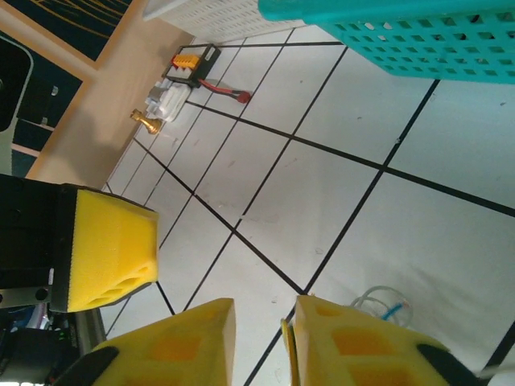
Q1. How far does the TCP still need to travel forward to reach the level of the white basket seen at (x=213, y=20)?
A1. Approx. 38.1 cm

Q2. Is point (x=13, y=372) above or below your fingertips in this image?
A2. Below

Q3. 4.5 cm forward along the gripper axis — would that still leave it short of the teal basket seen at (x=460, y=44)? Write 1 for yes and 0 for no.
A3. 1

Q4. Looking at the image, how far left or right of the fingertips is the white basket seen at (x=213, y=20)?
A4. 5.8 cm to the left

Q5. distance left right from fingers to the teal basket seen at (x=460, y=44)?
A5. 9.3 cm to the right

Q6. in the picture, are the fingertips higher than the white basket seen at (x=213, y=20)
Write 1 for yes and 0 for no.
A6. 0

